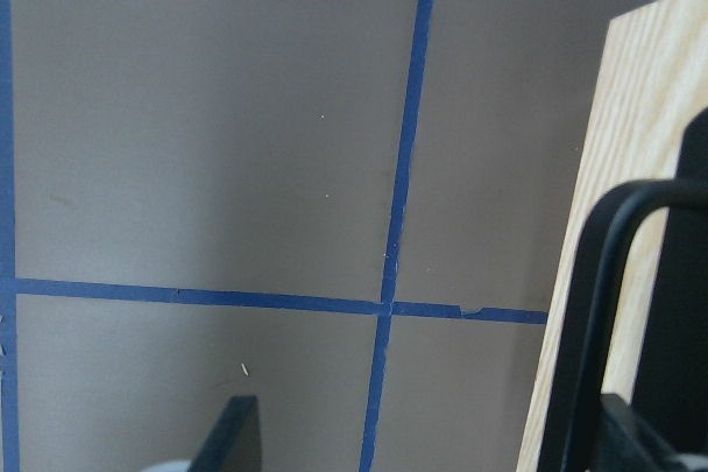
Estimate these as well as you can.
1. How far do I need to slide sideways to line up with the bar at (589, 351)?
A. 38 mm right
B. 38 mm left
A
